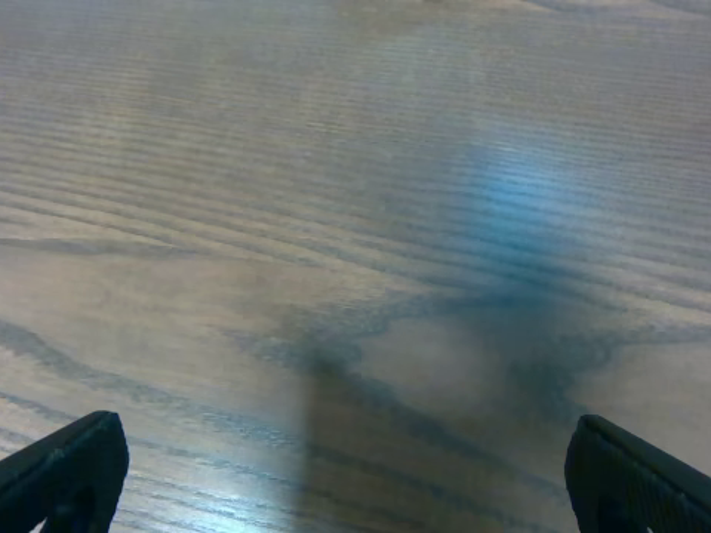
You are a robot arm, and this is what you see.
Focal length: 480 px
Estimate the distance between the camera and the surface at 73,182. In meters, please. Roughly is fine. 0.25
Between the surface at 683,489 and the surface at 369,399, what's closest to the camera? surface at 683,489
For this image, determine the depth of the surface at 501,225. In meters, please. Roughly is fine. 0.22
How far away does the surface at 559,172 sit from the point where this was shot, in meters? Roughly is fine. 0.23
